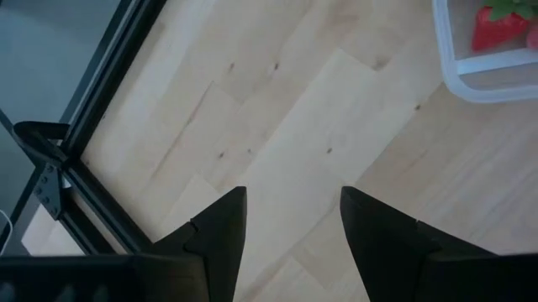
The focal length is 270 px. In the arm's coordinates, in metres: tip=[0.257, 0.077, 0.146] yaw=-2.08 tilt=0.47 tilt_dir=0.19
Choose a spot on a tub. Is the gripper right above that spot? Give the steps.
Tub: pixel (483, 58)
Where the gripper would land: (334, 174)
Error right in the image ≈ 0.119 m
Error up in the image ≈ 0.096 m
Image right, in the arm's axes = (cos(yaw), sin(yaw)) = (cos(-2.08), sin(-2.08)) = (-0.487, -0.873)
Image up, in the arm's axes = (-sin(yaw), cos(yaw)) = (0.873, -0.487)
Move = error right * image right + error up * image up = 0.119 * (-0.487, -0.873) + 0.096 * (0.873, -0.487) = (0.026, -0.151) m
Goal = tip + move = (0.257, 0.077) + (0.026, -0.151) = (0.283, -0.074) m
Distance to move = sqrt(0.026^2 + (-0.151)^2) = 0.153 m
Lined up (within 0.02 m)? 0.153 >= 0.02, so no
